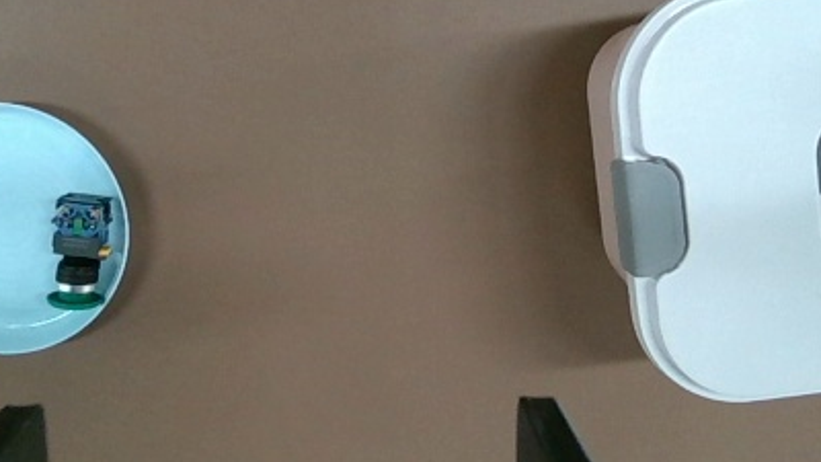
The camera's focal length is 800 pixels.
As seen from the wrist camera, should the box @ x=783, y=309 be pushed left or right so that it lines up with the gripper?
a) right b) left
=> b) left
Can you tell me whether moving the gripper 200 mm forward would leave its fingertips short of the green-blue switch?
a) Yes b) No
=> a) Yes
Would the green-blue switch be described as being to the right of the gripper?
a) Yes b) No
=> b) No
